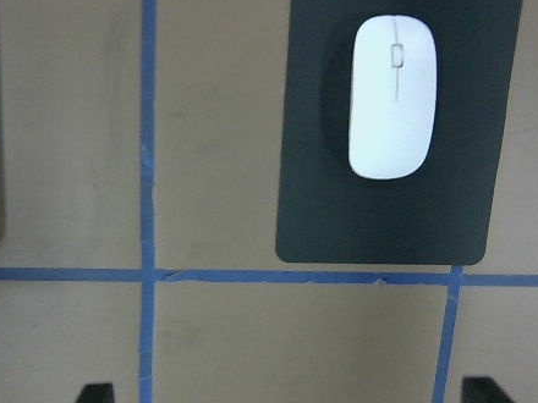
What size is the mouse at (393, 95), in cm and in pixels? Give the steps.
Physical size ≈ 11.0 cm
Edges: (389, 178), (397, 15)
Size in the image = √((397 − 389)² + (178 − 15)²) = 163 px
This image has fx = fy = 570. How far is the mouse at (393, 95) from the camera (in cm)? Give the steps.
Distance = focal length × physical size ÷ size in the image = 570 × 11.0 ÷ 163 = 38.5 cm
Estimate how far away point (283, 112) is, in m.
0.395
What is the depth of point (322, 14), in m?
0.381
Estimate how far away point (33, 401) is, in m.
0.427
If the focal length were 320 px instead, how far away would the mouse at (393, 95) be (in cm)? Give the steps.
Distance = focal length × physical size ÷ size in the image = 320 × 11.0 ÷ 163 = 21.6 cm
